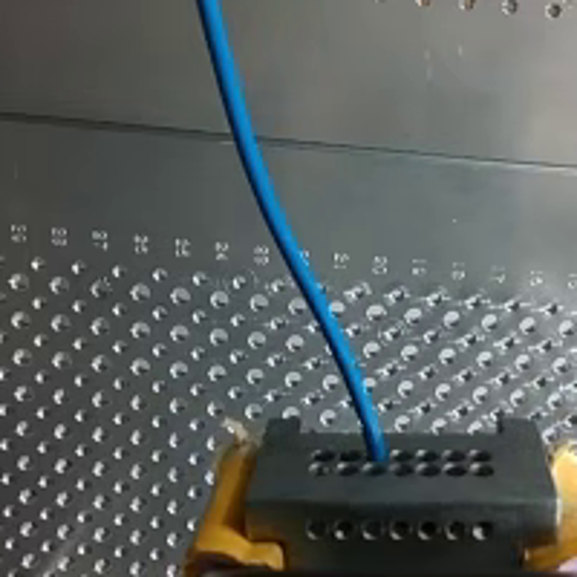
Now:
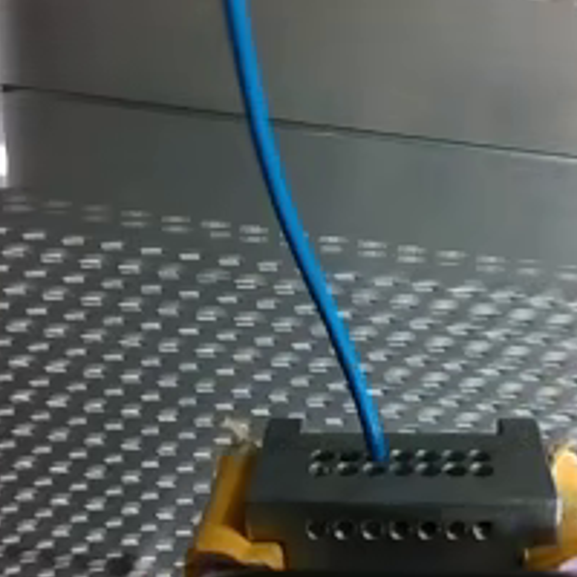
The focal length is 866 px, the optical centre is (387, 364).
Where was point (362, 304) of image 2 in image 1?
[257, 310]
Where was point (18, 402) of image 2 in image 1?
out of view
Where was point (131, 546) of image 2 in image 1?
[25, 569]
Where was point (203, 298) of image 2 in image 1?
[94, 311]
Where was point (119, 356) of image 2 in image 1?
[10, 373]
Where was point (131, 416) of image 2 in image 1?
[26, 435]
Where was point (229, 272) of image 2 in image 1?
[120, 283]
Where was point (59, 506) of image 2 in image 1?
out of view
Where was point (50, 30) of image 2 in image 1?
out of view
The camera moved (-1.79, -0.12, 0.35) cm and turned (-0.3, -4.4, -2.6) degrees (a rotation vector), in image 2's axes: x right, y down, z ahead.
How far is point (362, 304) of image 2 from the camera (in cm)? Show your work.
In image 1: (257, 310)
Lens distortion: small
Without the rotation = (257, 310) rotated by (0.3, 4.4, 2.6) degrees = (327, 302)
Disparity in x = 327 − 362 = -35 px
Pixels from centre = 327 − 387 = -60 px
Depth = (focal length × move right − pixels from centre × move ahead) / disparity = (866 × (-1.79) − (-60) × 0.35) / (-35) = (-1550.14 − (-21)) / (-35) = -1529.14 / (-35) = 43.7 cm
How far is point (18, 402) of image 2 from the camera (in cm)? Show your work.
In image 1: out of view, so can't triangulate
Depth by eye ≈ 47.6 cm
